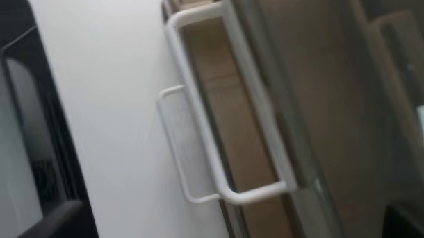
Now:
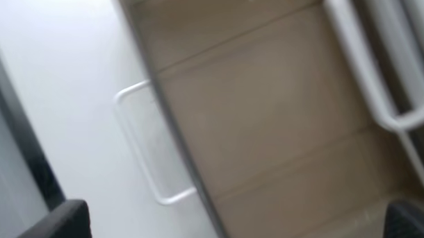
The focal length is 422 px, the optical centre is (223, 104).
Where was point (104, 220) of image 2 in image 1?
[106, 224]
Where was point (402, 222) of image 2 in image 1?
on the gripper
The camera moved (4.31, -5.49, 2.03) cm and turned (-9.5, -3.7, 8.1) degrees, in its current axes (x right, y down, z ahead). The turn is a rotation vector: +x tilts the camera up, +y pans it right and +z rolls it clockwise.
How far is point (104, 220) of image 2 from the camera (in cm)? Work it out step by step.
Match in image 1: (106, 224)
Lens distortion: small
Corrected for the turn = (106, 224) rotated by (9.5, 3.7, -8.1) degrees = (151, 163)
Shift in y = 163 − 220 = -57 px
Pixels from centre = 163 − 104 = 59 px
Depth = (focal length × move down − pixels from centre × move ahead) ÷ shift = (422 × (-5.49) − 59 × 2.03) ÷ (-57) = (-2316.78 − 119.77) ÷ (-57) = -2436.55 ÷ (-57) = 42.7 cm
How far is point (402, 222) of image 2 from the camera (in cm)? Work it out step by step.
Match in image 1: it moves with the camera, so can't triangulate
Depth by eye ≈ 10.1 cm
